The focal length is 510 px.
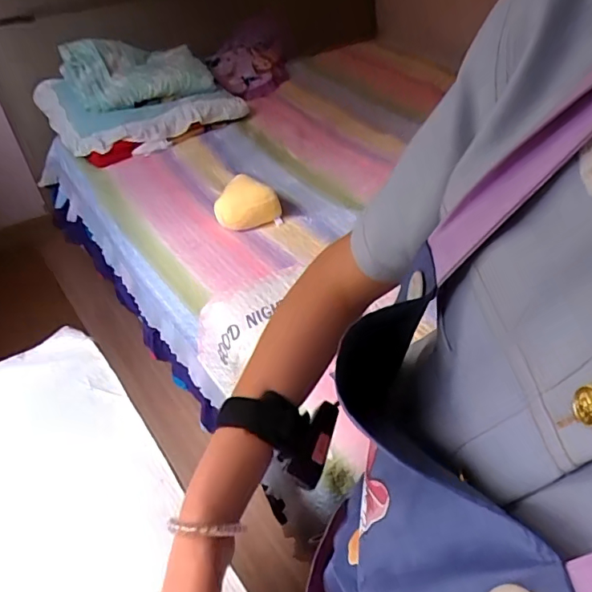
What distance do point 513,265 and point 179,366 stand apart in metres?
1.43

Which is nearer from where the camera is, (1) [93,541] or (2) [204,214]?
(1) [93,541]

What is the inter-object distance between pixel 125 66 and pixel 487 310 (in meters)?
2.18

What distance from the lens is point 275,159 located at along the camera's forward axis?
1909mm

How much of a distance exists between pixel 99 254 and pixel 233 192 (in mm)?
706

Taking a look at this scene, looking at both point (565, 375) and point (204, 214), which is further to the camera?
point (204, 214)

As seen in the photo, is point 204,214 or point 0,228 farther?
point 0,228

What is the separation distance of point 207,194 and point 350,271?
147.4cm

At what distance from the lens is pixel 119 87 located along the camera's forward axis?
1995 mm

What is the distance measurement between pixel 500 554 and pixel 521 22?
8.04 inches

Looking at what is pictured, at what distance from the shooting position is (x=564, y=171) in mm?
198

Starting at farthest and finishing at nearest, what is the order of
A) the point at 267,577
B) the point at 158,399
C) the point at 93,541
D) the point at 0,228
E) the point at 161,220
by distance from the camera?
the point at 0,228
the point at 158,399
the point at 161,220
the point at 267,577
the point at 93,541

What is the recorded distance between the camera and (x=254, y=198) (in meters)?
1.62

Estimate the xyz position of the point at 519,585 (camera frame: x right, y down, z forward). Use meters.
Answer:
(0.071, 0.092, 0.154)

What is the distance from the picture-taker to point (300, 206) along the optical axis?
1703 mm

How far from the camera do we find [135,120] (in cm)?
212.5

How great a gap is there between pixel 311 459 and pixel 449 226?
235 mm

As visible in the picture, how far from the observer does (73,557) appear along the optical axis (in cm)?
58.5

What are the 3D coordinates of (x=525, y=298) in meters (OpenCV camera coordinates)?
(0.092, 0.001, 0.206)

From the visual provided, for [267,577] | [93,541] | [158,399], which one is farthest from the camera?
[158,399]

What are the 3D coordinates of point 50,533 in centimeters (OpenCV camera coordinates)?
(-30.8, 29.7, 60.4)

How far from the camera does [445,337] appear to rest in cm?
24.7

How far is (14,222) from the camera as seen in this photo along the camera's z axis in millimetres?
2369
